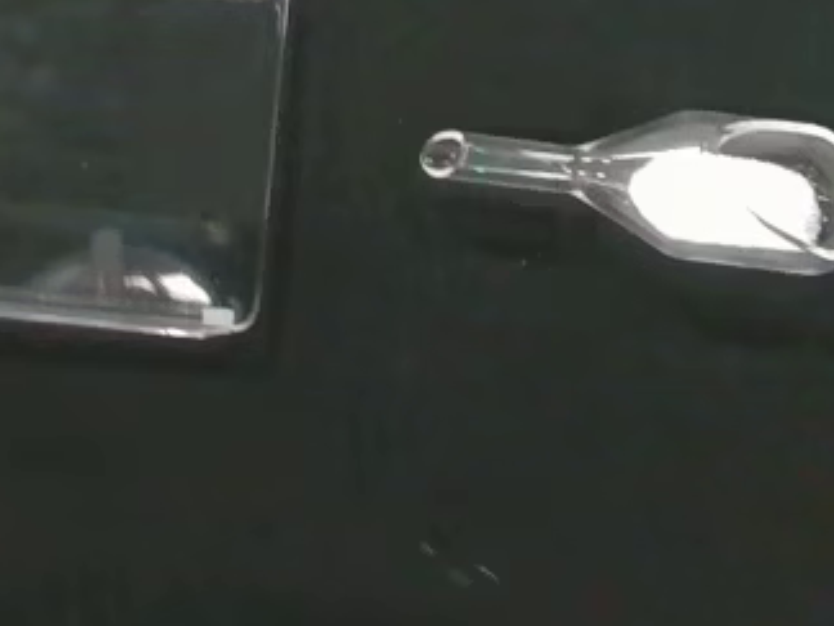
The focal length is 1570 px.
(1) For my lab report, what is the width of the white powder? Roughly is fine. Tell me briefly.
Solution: 20 millimeters, roughly.
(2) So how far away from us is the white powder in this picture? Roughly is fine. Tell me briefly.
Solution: 373 millimeters, roughly.
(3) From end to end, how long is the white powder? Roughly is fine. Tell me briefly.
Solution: It measures roughly 46 millimeters.
